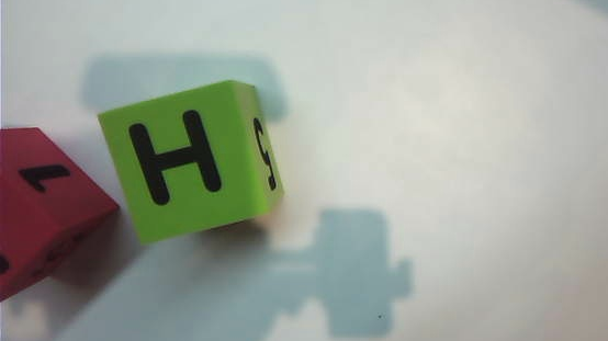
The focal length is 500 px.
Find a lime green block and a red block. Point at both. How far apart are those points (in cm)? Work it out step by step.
Lime green block: at (191, 150), depth ≈ 18.3 cm
Red block: at (52, 203), depth ≈ 19.4 cm
Difference in the image plane ≈ 6.0 cm
Depth difference = 19.4 − 18.3 = 1.1 cm
Total distance = √(difference in the image plane² + depth difference²) = √(6.0² + 1.1²) = 6.1 cm
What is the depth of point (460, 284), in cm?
24.7
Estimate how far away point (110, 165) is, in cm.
23.2
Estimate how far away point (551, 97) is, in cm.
23.4
